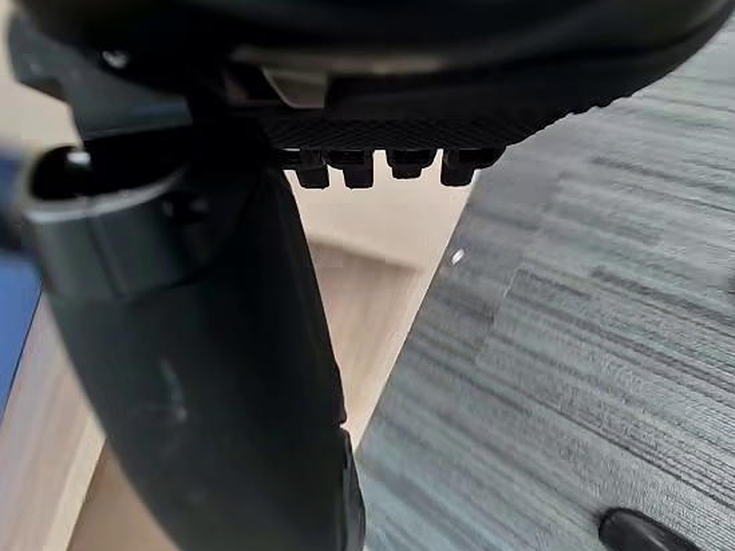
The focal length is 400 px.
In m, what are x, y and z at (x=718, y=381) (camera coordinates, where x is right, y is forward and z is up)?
(0.409, 0.444, -0.124)

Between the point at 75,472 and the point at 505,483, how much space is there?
0.50 m

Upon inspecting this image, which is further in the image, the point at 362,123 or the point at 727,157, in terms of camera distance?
the point at 727,157

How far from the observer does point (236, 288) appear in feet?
0.19

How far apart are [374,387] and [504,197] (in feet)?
1.18

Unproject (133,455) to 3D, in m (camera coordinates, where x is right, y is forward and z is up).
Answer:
(-0.036, 0.065, -0.028)

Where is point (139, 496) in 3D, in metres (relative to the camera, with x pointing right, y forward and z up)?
(-0.038, 0.070, -0.037)

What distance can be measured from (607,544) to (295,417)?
59.5 cm

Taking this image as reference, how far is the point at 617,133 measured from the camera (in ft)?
1.72

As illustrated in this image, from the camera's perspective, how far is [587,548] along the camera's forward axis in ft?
1.64

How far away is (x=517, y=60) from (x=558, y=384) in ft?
1.87

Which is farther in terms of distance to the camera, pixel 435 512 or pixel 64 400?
pixel 435 512

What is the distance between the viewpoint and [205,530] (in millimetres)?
74

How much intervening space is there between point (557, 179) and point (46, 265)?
0.61 m

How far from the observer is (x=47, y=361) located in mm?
296

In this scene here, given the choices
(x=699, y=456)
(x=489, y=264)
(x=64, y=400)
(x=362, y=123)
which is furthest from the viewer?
(x=489, y=264)

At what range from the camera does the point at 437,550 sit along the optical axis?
0.61 metres

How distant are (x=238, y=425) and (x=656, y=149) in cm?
61.4

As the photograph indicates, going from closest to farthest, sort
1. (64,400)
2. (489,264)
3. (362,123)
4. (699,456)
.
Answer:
(362,123) → (64,400) → (699,456) → (489,264)

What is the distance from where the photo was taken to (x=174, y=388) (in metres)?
0.06

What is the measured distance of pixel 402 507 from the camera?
2.107ft

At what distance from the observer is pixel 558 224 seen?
554 mm
